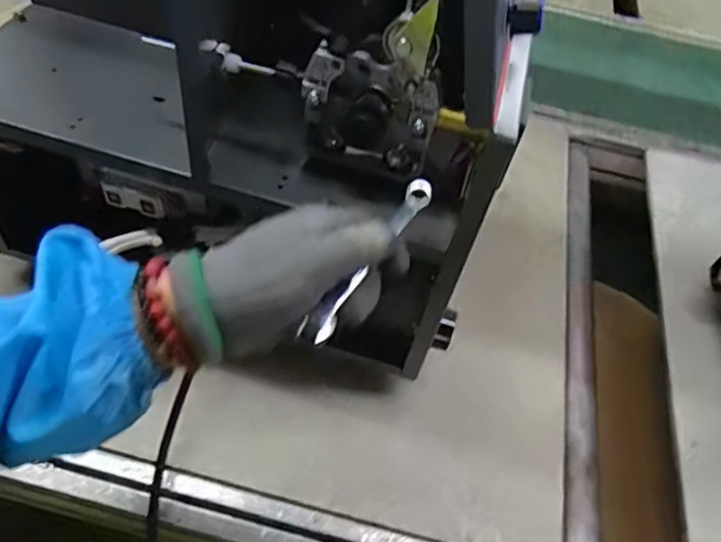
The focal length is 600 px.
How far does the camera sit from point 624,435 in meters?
0.762

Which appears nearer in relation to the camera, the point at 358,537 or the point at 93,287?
the point at 93,287

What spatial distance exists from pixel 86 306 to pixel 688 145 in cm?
85.8

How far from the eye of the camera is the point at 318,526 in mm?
490

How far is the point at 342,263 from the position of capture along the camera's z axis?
12.87 inches

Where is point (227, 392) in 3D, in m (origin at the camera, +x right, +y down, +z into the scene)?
(-0.121, 0.111, 0.544)

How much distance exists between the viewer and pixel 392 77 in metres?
0.398

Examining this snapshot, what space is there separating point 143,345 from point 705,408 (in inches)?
22.19

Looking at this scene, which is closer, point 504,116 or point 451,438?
point 504,116

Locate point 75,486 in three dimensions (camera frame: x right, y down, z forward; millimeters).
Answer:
(-234, 177, 490)

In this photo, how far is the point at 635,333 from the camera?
79.7cm

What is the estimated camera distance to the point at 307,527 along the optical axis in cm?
48.9

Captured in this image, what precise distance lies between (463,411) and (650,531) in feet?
1.050

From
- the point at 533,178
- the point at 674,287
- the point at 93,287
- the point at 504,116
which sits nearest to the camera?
the point at 93,287

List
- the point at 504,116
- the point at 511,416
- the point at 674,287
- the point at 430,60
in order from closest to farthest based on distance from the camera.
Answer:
the point at 504,116 < the point at 430,60 < the point at 511,416 < the point at 674,287

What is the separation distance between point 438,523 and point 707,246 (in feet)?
1.644

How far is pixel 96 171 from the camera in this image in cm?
56.7

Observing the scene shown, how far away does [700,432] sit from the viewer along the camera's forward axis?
1.940 ft

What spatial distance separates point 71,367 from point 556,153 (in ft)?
2.394

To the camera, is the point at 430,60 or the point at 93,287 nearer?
the point at 93,287

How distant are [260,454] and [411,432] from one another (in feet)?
0.454

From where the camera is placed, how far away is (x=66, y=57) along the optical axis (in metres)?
0.490

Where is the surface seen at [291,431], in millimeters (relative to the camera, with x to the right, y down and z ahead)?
(-62, 146, 541)
